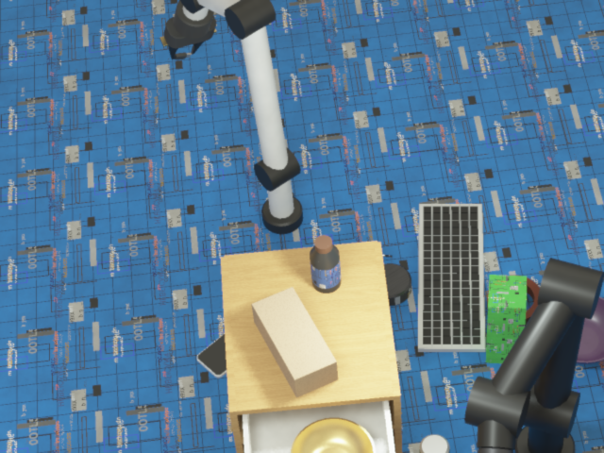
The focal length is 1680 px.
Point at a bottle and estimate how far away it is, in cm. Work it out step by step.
Location: (325, 265)
Edges: (311, 265), (339, 263)
Size in pixels = sqrt((339 - 311)^2 + (265 - 263)^2) = 28 px
True size ≈ 4.8 cm
Distance from the camera = focal length * true size / size in pixels = 1680 * 4.8 / 28 = 288.0 cm
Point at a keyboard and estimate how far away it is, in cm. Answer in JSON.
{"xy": [451, 278], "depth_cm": 333.6}
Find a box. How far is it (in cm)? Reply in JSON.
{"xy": [505, 314], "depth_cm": 309.2}
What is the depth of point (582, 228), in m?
3.409
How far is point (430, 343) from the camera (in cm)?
324.1
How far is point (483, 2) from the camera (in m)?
3.822
